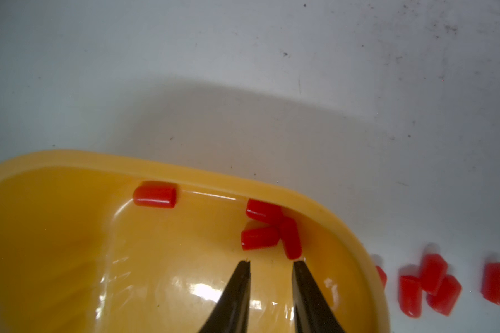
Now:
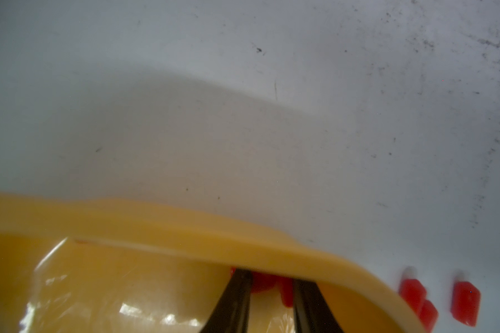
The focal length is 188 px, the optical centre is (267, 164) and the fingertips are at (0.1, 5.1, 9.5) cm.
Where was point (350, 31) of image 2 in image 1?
[367, 27]
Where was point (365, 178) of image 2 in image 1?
[384, 160]
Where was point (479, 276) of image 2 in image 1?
out of view
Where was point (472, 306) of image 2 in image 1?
out of view
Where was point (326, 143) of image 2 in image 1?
[345, 129]
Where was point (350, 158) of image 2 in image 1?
[368, 142]
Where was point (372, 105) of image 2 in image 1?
[389, 92]
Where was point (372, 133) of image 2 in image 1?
[390, 118]
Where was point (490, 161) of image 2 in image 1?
out of view
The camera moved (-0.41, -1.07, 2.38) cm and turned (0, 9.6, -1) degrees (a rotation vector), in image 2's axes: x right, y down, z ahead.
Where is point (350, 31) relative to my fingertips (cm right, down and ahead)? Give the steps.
Same point in image 1: (367, 27)
Lens distortion: small
Corrected for the turn = (367, 27) rotated by (0, -9.6, 1) degrees = (332, 38)
Parallax in x = 332 - 350 = -18 px
Pixels from centre = 332 - 267 = 65 px
Depth = (focal length × move right - pixels from centre × move ahead) / parallax = (188 × (-0.41) - 65 × 2.38) / (-18) = (-77.08 - 154.7) / (-18) = -231.78 / (-18) = 12.9 cm
Right of the camera ≈ 5.7 cm
Down from the camera ≈ -8.6 cm
From the fingertips = (right, down, depth) - fingertips = (5.7, -8.6, 12.9) - (0.1, 5.1, 9.5) = (5.6, -13.7, 3.4) cm
Would closing now pinch that exact spot? no
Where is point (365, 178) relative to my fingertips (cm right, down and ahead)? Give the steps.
Same point in image 1: (384, 160)
Lens distortion: small
Corrected for the turn = (384, 160) rotated by (0, -9.6, 1) degrees = (344, 162)
Parallax in x = 344 - 365 = -21 px
Pixels from centre = 344 - 267 = 77 px
Depth = (focal length × move right - pixels from centre × move ahead) / parallax = (188 × (-0.41) - 77 × 2.38) / (-21) = (-77.08 - 183.26) / (-21) = -260.34 / (-21) = 12.4 cm
Right of the camera = (x - centre x) × depth / focal length = (365 - 267) × 12.4 / 188 = 6.5 cm
Down from the camera = (y - centre y) × depth / focal length = (178 - 164) × 12.4 / 188 = 0.9 cm
From the fingertips = (right, down, depth) - fingertips = (6.5, 0.9, 12.4) - (0.1, 5.1, 9.5) = (6.4, -4.2, 2.9) cm
Would closing now pinch that exact spot? no
